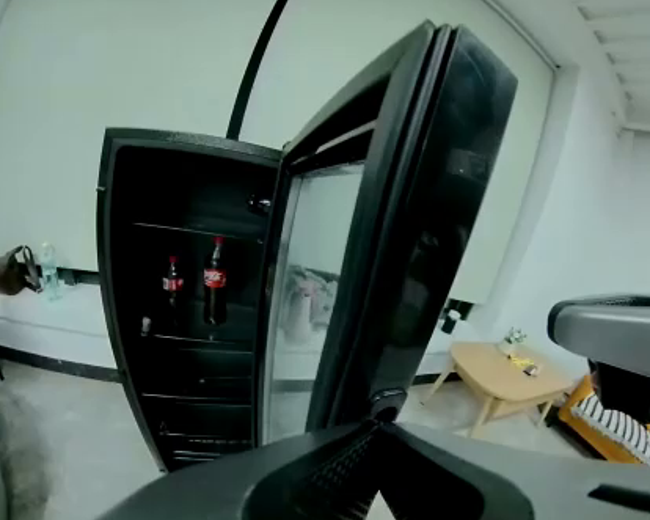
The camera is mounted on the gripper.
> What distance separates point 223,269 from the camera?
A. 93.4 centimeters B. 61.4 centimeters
B. 61.4 centimeters
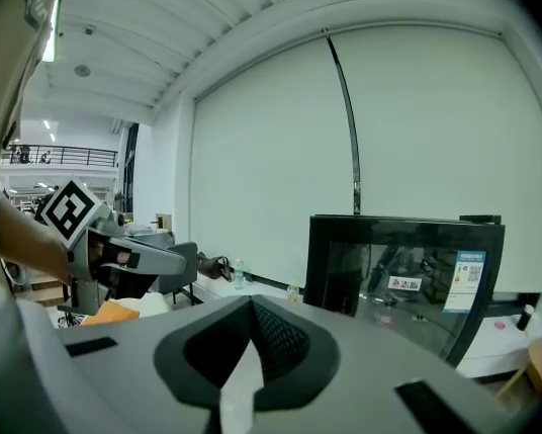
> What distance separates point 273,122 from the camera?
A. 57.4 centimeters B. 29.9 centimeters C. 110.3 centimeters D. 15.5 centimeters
C. 110.3 centimeters
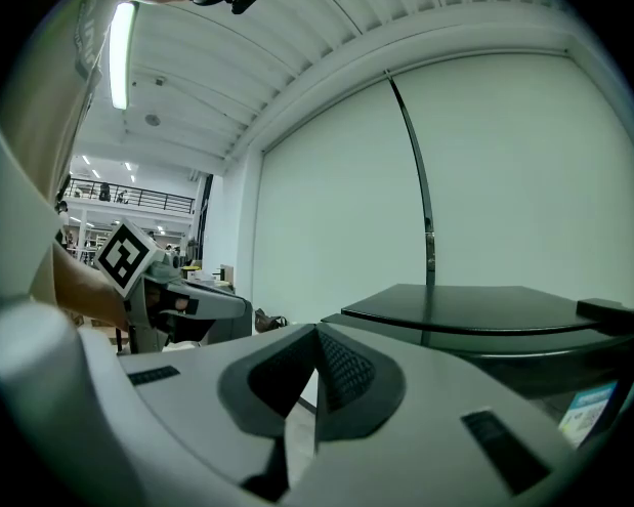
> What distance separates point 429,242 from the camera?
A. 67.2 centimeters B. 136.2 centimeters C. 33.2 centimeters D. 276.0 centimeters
A. 67.2 centimeters
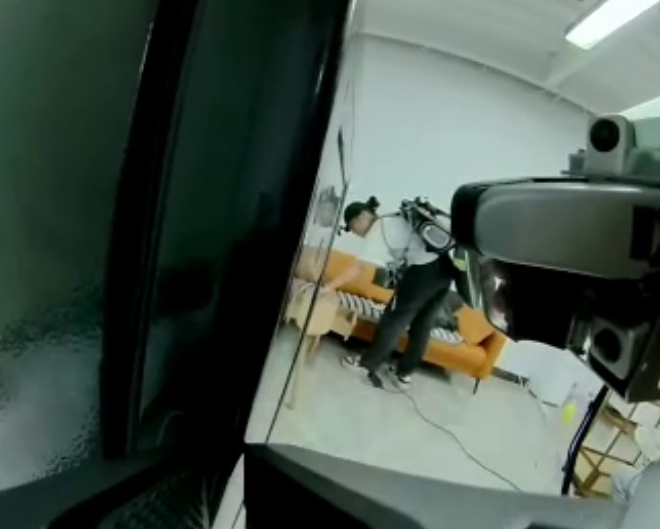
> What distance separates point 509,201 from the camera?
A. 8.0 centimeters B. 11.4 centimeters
B. 11.4 centimeters
